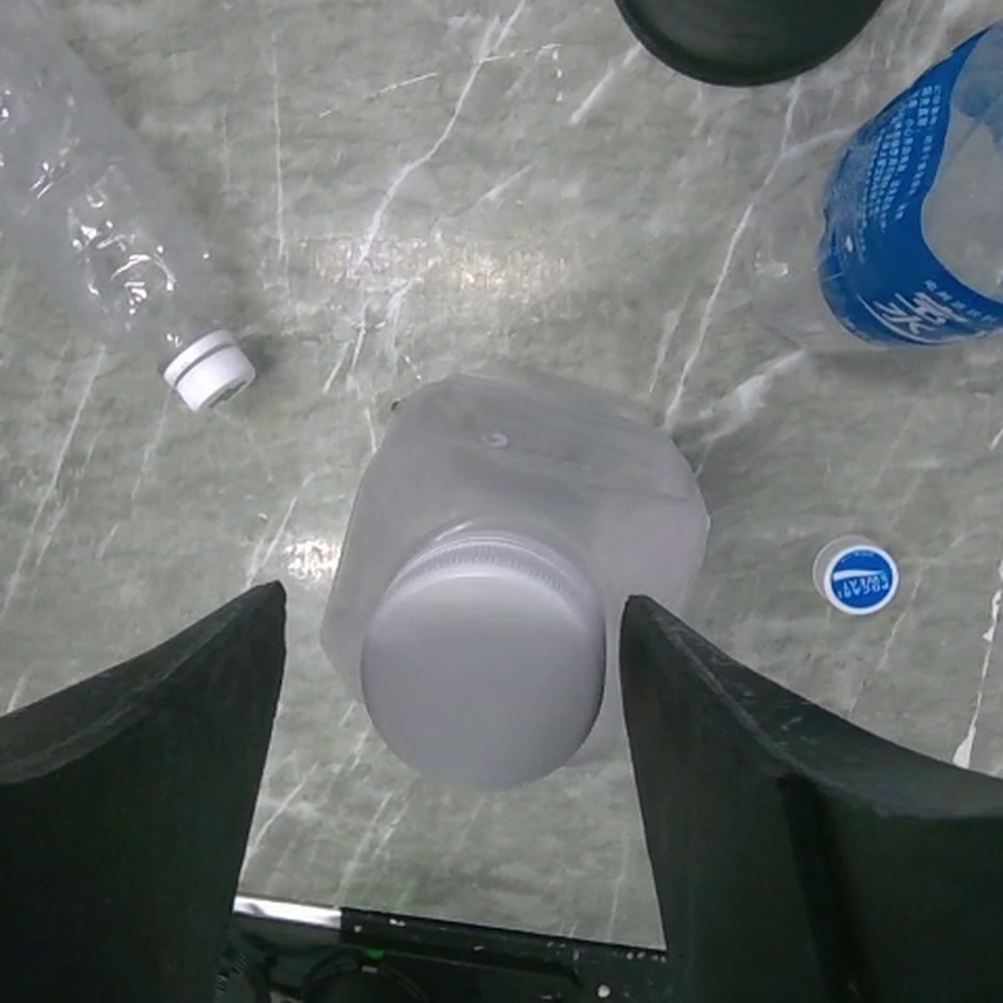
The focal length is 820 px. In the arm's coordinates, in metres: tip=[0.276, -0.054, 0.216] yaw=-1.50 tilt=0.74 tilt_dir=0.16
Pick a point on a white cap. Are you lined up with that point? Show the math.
White cap: pixel (481, 667)
Where the gripper would land if it went straight down: (453, 603)
Offset right in the picture ≈ 0.008 m
Offset up in the picture ≈ -0.004 m
Picture right, in the arm's axes = (cos(yaw), sin(yaw)) = (cos(-1.50), sin(-1.50)) = (0.071, -0.997)
Picture up, in the arm's axes = (-sin(yaw), cos(yaw)) = (0.997, 0.071)
Move = offset right · picture right + offset up · picture up = 0.008 · (0.071, -0.997) + (-0.004) · (0.997, 0.071) = (-0.003, -0.008) m
Goal = tip + move = (0.276, -0.054) + (-0.003, -0.008) = (0.273, -0.062) m
Distance to move = √((-0.003)² + (-0.008)²) = 0.009 m
Lined up (within 0.02 m)? 0.009 < 0.02, so yes
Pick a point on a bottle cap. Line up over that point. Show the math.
Bottle cap: pixel (853, 569)
Where the gripper would land if it went straight down: (453, 603)
Offset right in the picture ≈ 0.139 m
Offset up in the picture ≈ -0.031 m (measured parallel to the ground, though from here the point appears above the landing spot)
Picture right, in the arm's axes = (cos(yaw), sin(yaw)) = (cos(-1.50), sin(-1.50)) = (0.071, -0.997)
Picture up, in the arm's axes = (-sin(yaw), cos(yaw)) = (0.997, 0.071)
Move = offset right · picture right + offset up · picture up = 0.139 · (0.071, -0.997) + (-0.031) · (0.997, 0.071) = (-0.021, -0.141) m
Goal = tip + move = (0.276, -0.054) + (-0.021, -0.141) = (0.255, -0.195) m
Distance to move = √((-0.021)² + (-0.141)²) = 0.143 m
Lined up before moving (within 0.02 m)? 0.143 ≥ 0.02, so no
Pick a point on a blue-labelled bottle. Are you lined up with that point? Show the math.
Blue-labelled bottle: pixel (993, 197)
Where the gripper would land if it went straight down: (453, 603)
Offset right in the picture ≈ 0.102 m
Offset up in the picture ≈ 0.077 m
Picture right, in the arm's axes = (cos(yaw), sin(yaw)) = (cos(-1.50), sin(-1.50)) = (0.071, -0.997)
Picture up, in the arm's axes = (-sin(yaw), cos(yaw)) = (0.997, 0.071)
Move = offset right · picture right + offset up · picture up = 0.102 · (0.071, -0.997) + 0.077 · (0.997, 0.071) = (0.084, -0.096) m
Goal = tip + move = (0.276, -0.054) + (0.084, -0.096) = (0.360, -0.150) m
Distance to move = √(0.084² + (-0.096)²) = 0.128 m
Lined up (within 0.02 m)? 0.128 ≥ 0.02, so no
